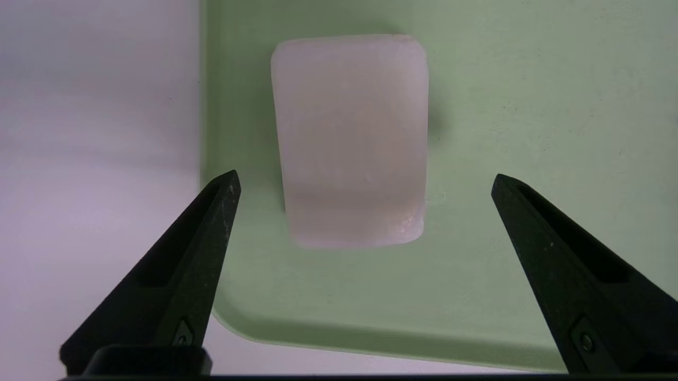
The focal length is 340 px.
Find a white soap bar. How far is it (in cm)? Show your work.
Pixel: (349, 133)
Edge pixels: (347, 35), (361, 246)
Span in the image = sqrt((361 - 347)**2 + (246 - 35)**2) = 211 px
Real span ~ 8.4 cm
Depth = focal length * real span / span in the image = 340 * 8.4 / 211 = 13.5 cm
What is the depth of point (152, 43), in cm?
15.0
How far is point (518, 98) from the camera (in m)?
0.15
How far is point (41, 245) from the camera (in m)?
0.18
